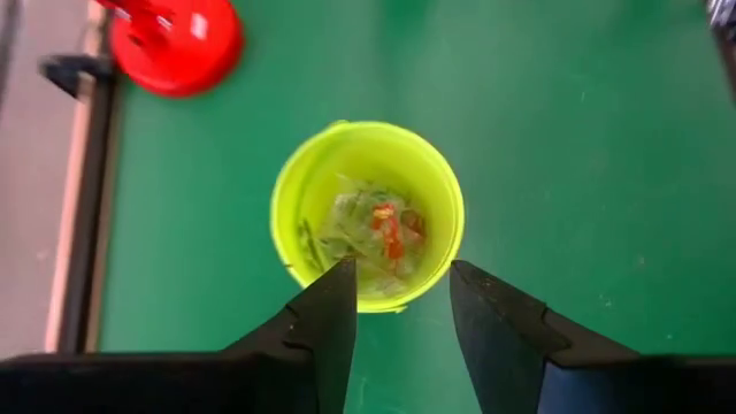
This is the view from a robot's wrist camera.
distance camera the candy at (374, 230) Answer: 34.9 cm.
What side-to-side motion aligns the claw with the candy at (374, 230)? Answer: Left by 0.8 cm.
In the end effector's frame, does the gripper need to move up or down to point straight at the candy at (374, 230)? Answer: Down.
